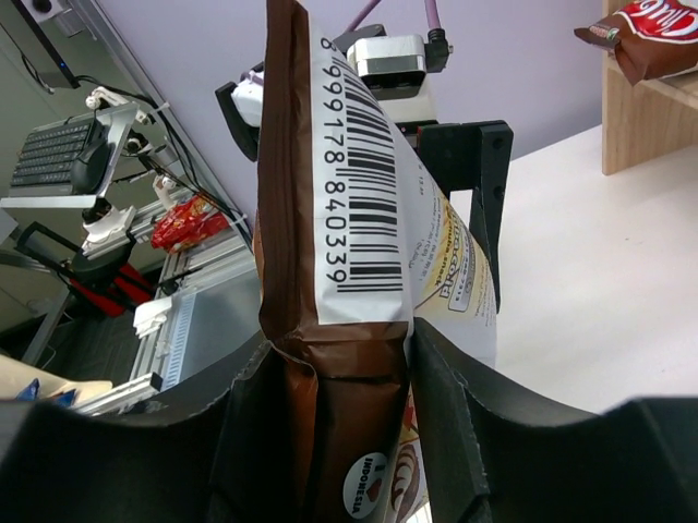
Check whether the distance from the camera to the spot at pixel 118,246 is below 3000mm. Yes.
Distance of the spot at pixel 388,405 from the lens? 110mm.
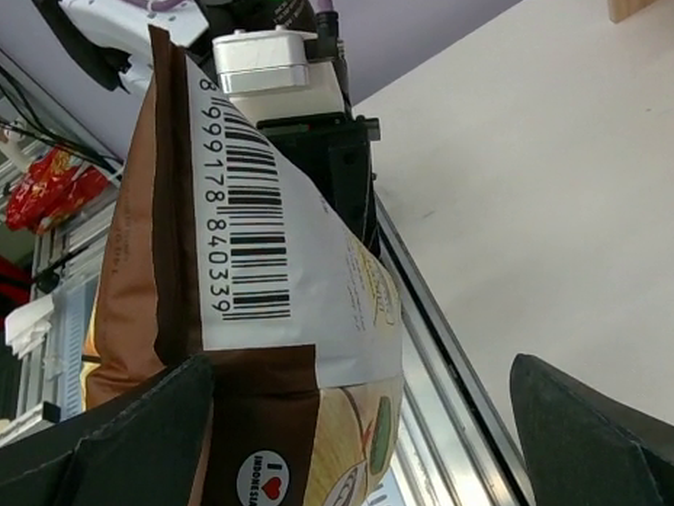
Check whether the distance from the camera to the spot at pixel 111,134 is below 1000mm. Yes.
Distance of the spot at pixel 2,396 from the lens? 2425mm.
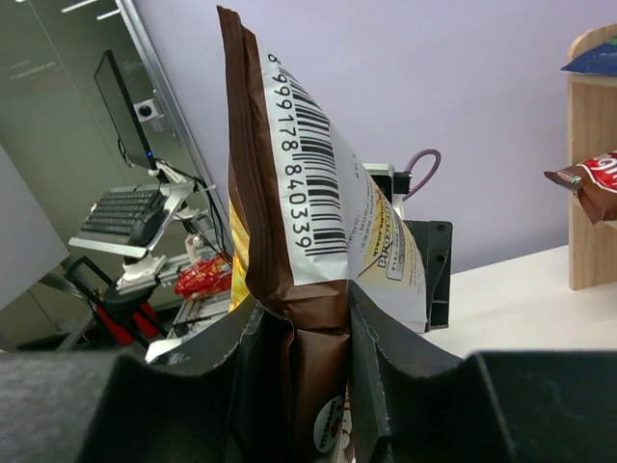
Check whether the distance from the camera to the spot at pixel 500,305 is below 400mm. No.
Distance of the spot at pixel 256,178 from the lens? 104mm.
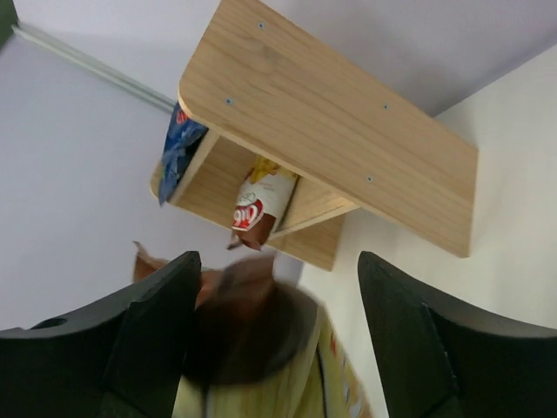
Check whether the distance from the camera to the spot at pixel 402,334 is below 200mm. Yes.
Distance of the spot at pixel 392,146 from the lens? 498mm.
